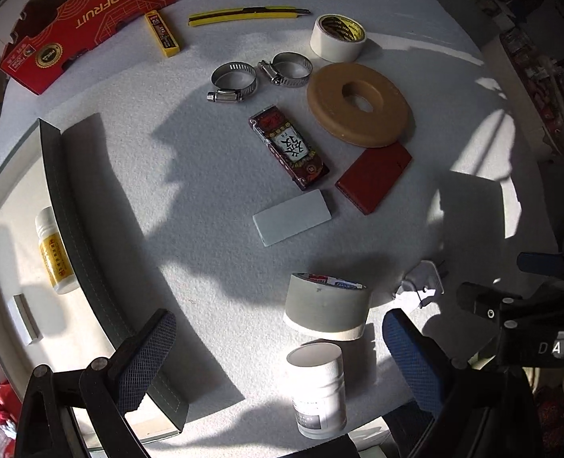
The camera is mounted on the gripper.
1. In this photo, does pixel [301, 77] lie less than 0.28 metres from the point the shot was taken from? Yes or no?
yes
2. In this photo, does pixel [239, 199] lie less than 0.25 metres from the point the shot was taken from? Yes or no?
yes
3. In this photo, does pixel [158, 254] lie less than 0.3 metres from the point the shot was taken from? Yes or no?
yes
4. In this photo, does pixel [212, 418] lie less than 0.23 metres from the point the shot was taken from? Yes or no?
yes
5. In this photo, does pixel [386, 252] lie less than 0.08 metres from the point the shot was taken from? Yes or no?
no
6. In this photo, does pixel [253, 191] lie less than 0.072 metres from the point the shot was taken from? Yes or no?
no
